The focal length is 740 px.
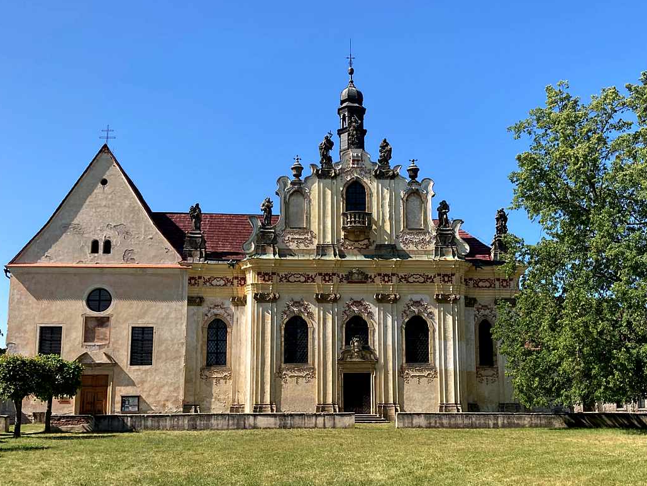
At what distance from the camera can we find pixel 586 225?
1228 inches

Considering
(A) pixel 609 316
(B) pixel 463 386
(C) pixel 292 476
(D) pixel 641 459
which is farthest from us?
(B) pixel 463 386

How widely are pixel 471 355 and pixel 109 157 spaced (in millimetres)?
23253

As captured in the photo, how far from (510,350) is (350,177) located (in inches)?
511

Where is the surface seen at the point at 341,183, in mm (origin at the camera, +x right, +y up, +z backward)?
(1000, 3268, -40714)

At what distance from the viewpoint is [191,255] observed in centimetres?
4074

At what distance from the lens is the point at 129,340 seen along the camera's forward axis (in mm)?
39396

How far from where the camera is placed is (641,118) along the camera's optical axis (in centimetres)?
3069

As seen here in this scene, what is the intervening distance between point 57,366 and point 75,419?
2413 mm

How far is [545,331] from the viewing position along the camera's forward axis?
31587 mm

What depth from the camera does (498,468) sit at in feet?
60.8

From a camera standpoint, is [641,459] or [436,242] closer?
[641,459]

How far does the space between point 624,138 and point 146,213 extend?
24743mm

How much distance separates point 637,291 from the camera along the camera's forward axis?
27.6 meters

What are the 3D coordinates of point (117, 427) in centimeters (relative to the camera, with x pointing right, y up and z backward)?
(-849, -760, -3039)

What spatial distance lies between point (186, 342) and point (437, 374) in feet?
44.4

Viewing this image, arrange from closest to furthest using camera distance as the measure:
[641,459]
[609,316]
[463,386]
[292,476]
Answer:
[292,476]
[641,459]
[609,316]
[463,386]

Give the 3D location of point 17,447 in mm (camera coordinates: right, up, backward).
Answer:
(-10096, -6742, -24243)

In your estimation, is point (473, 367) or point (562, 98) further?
point (473, 367)

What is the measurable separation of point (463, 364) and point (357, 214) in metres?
9.75

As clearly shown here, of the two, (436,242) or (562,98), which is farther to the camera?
(436,242)

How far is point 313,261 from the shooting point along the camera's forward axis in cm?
3944

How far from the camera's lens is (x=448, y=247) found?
4036 centimetres
